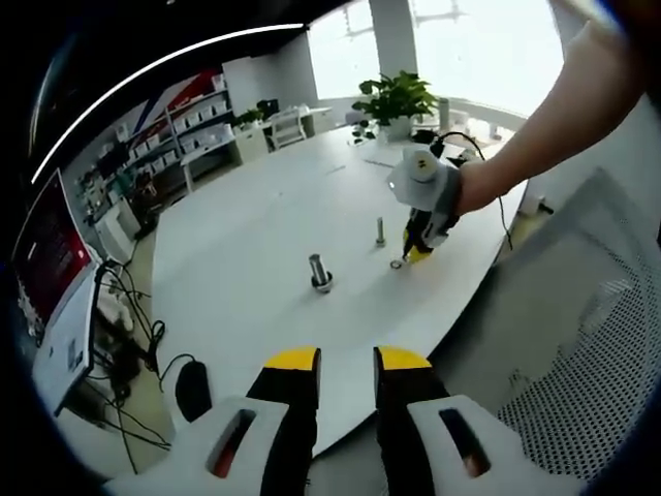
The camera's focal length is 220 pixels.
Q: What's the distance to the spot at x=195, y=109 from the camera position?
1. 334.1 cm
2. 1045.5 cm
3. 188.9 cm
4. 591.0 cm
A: 1
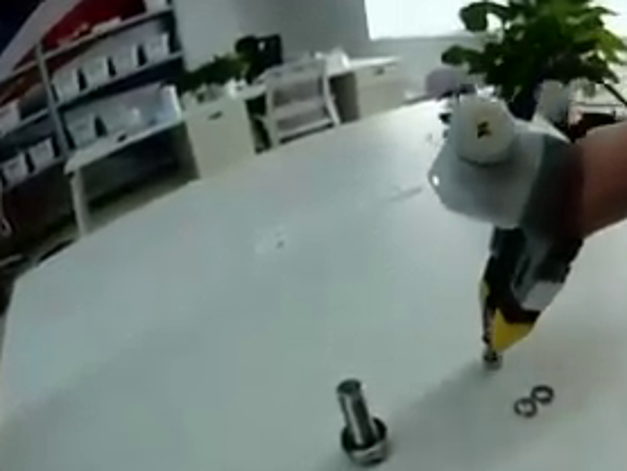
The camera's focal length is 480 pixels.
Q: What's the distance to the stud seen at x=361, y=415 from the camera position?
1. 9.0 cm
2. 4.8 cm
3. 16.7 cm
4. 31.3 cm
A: 4
